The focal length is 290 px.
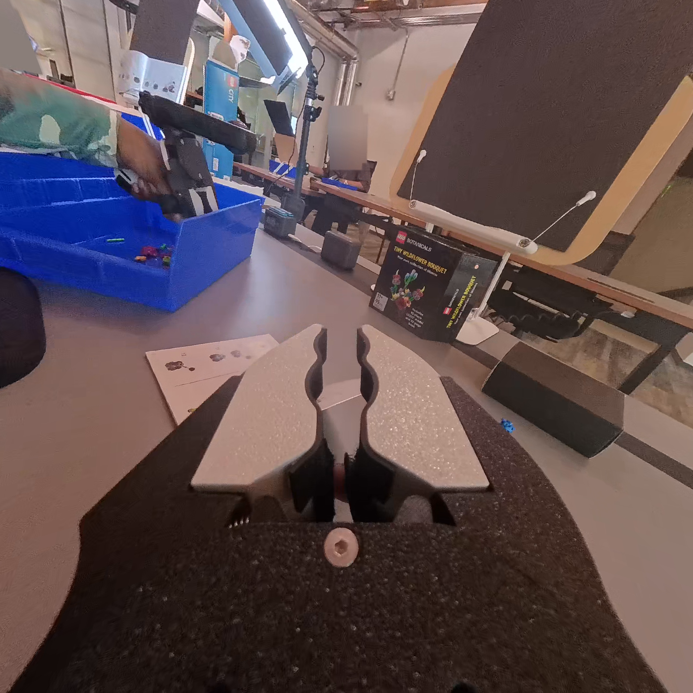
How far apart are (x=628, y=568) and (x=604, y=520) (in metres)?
0.04

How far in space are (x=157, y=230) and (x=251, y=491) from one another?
23.61 inches

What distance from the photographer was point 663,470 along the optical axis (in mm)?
316

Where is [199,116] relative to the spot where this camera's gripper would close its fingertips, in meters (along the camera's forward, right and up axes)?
(0.192, -0.169, 0.259)

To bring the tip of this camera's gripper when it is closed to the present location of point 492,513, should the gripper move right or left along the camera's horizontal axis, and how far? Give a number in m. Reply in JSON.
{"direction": "right", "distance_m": 0.032}

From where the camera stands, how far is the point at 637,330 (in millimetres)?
1320

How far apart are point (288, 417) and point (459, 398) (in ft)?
0.17

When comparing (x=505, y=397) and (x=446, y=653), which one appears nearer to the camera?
(x=446, y=653)

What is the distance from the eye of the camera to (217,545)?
0.163ft

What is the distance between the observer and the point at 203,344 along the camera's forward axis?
28.7 cm

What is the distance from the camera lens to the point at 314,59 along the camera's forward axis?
15.948 ft

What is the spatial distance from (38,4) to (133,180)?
6.85 meters

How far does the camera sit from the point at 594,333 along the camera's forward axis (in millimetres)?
3566

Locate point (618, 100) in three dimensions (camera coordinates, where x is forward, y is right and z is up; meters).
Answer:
(0.360, 0.336, 0.304)

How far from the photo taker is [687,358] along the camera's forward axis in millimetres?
3266

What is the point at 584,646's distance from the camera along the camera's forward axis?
4.0cm

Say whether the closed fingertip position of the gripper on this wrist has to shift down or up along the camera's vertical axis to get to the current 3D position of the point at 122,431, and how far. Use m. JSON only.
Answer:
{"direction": "down", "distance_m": 0.064}

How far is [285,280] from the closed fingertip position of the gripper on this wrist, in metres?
0.37

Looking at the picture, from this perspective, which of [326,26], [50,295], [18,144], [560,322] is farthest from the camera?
[326,26]

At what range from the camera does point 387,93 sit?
4.67 metres

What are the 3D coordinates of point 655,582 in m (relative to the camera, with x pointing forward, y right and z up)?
(0.202, 0.215, -0.164)

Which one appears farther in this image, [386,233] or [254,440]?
[386,233]

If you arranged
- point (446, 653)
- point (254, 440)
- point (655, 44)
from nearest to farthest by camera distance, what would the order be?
1. point (446, 653)
2. point (254, 440)
3. point (655, 44)

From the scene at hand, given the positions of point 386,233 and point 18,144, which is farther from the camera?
point 386,233

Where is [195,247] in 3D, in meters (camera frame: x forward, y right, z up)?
(0.312, -0.162, 0.106)

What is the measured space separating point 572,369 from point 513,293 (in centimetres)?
176.5

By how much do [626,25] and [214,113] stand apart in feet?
2.54
